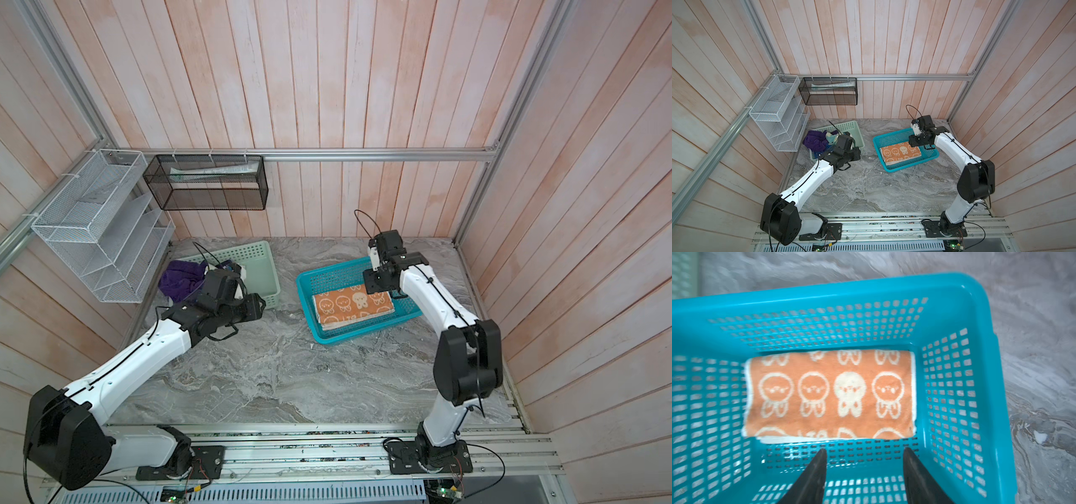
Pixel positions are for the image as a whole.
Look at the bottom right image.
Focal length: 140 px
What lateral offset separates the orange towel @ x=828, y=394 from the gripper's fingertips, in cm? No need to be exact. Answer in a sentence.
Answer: The side-to-side move that centers the gripper on the orange towel @ x=828, y=394 is 5 cm to the left.
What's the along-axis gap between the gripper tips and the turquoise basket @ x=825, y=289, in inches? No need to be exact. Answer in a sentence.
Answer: The along-axis distance from the fingertips to the turquoise basket @ x=825, y=289 works out to 4 in.
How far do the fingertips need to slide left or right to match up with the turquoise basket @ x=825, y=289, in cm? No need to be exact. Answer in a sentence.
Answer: Relative to the jaws, the side-to-side position of the turquoise basket @ x=825, y=289 is 4 cm to the left.
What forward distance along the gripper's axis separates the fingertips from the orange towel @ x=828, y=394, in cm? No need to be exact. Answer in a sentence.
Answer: Moving straight along its axis, the tool tip reaches the level of the orange towel @ x=828, y=394 after 12 cm.
